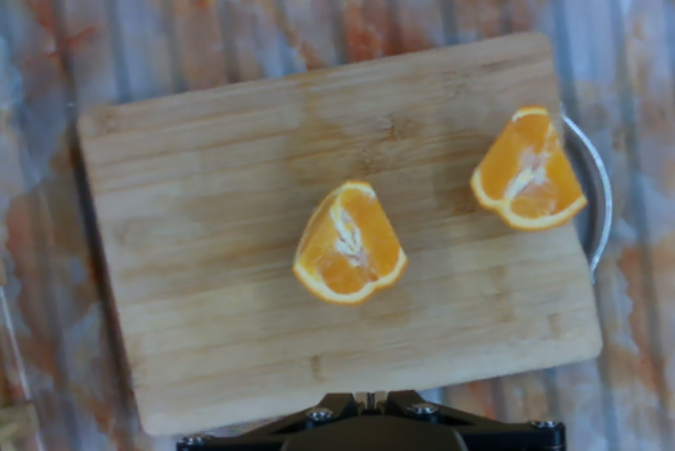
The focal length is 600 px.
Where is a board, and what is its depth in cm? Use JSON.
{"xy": [217, 162], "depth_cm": 42.5}
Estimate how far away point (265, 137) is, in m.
0.42
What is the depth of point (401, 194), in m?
0.42
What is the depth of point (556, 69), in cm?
42.4
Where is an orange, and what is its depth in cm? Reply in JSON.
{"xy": [350, 264], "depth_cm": 39.0}
